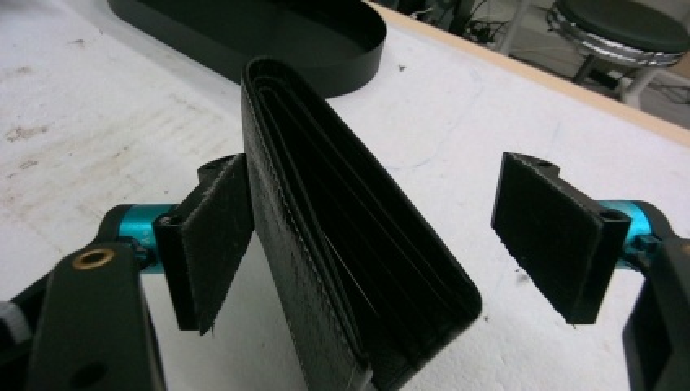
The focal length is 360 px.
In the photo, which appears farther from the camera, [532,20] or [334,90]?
[532,20]

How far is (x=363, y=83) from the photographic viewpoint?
0.970 feet

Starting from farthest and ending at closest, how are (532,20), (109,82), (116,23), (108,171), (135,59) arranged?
(532,20) > (116,23) > (135,59) > (109,82) > (108,171)

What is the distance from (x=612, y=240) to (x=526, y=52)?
6.663 feet

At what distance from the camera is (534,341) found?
17.2cm

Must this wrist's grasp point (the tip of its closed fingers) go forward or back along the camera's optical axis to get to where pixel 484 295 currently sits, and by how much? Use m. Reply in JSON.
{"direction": "forward", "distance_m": 0.072}

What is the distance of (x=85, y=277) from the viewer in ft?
0.202

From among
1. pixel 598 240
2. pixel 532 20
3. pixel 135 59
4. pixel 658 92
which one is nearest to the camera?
pixel 598 240

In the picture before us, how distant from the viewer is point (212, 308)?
82mm

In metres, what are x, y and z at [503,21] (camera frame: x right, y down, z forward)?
(0.847, -0.921, 1.871)

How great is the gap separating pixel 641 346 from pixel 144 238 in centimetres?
10.4

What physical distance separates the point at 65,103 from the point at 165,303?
0.581 feet

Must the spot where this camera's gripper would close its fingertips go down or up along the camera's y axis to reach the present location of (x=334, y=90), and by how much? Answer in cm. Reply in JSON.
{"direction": "up", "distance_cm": 8.8}

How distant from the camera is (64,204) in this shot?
19.1cm

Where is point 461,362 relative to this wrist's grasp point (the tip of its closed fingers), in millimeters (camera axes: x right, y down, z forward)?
(45, 70, 49)

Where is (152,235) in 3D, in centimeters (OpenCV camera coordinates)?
(-4.4, 0.9, 8.0)

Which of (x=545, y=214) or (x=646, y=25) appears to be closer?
(x=545, y=214)

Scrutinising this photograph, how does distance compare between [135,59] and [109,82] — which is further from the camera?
[135,59]

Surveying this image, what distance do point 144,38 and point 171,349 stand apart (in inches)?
10.90

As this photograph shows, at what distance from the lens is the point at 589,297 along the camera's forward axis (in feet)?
0.256

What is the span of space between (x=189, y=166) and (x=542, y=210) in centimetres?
19.6

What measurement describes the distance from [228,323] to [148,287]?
0.042 m

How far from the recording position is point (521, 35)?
1.858 meters

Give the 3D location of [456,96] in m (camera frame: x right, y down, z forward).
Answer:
(0.097, -0.085, 0.305)

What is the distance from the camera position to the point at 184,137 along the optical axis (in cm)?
23.5

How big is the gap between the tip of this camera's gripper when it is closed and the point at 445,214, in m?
0.118

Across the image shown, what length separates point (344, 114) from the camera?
269 millimetres
